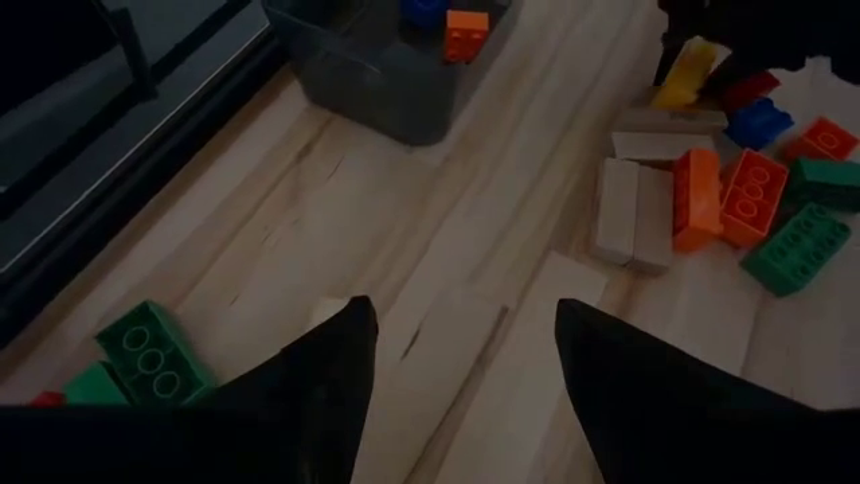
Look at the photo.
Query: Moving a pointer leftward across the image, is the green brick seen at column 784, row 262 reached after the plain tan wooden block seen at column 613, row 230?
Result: no
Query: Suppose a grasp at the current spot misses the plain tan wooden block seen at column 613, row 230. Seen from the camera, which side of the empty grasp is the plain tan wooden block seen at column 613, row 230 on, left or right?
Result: right
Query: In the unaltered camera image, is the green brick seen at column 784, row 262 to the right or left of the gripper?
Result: right
